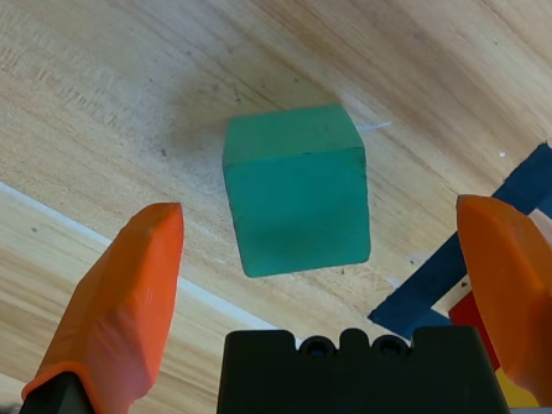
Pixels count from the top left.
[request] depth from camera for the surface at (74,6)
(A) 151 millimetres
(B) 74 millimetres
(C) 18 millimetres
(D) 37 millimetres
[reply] A
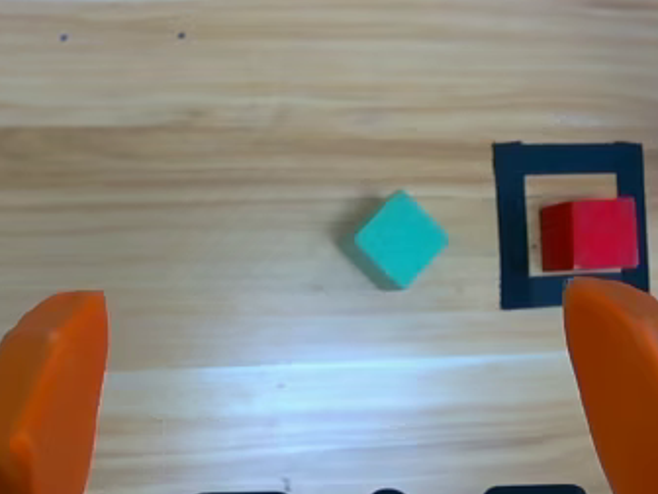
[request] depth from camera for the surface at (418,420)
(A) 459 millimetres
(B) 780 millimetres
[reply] A
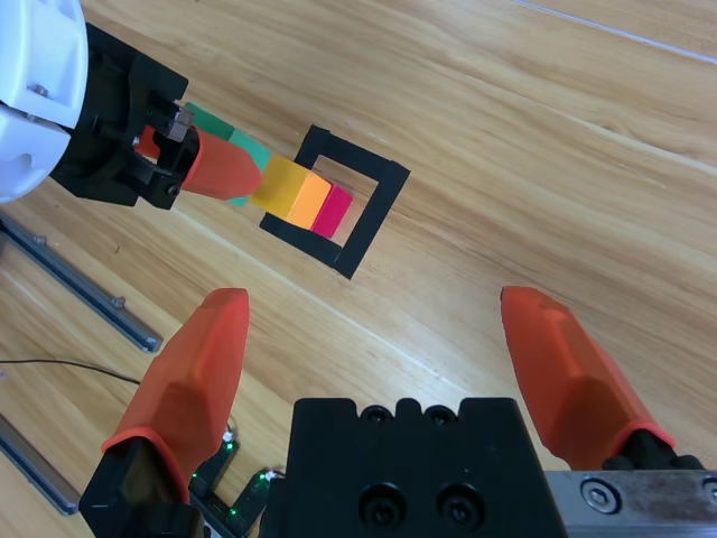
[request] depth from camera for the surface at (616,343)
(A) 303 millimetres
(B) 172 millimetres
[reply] A
